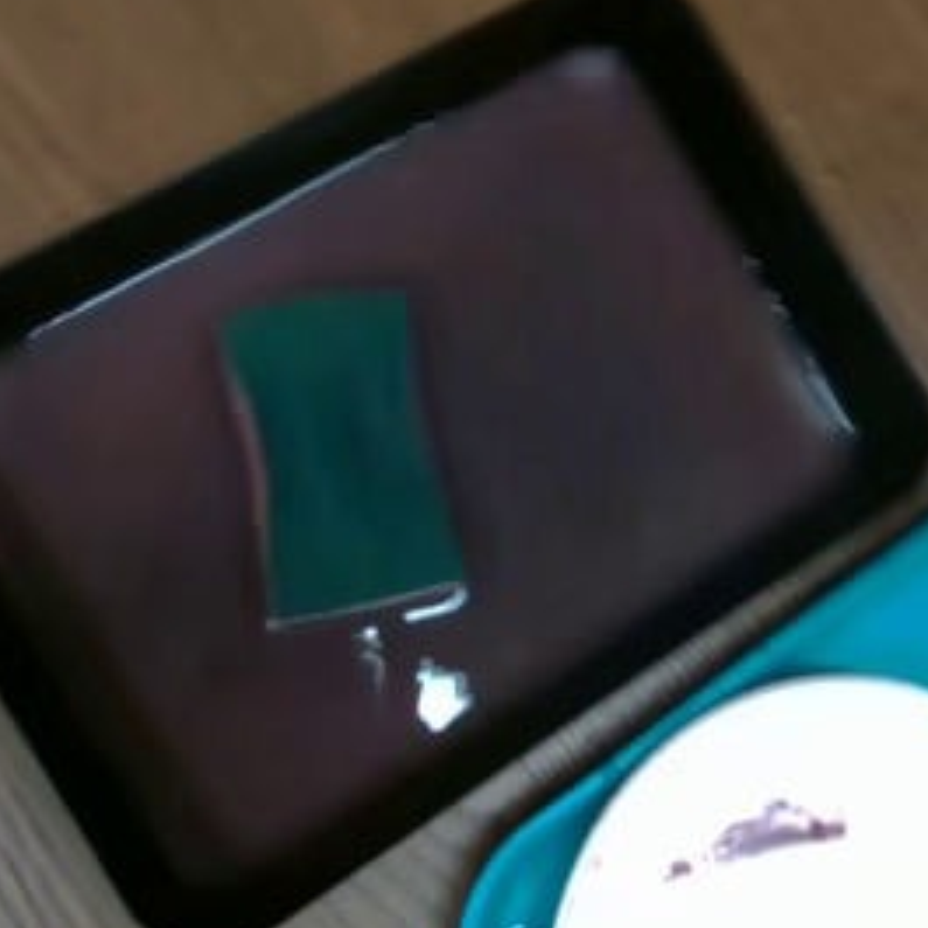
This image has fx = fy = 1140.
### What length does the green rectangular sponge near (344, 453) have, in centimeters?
9.7

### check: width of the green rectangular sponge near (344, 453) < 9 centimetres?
Yes

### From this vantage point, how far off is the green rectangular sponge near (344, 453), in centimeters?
34.8

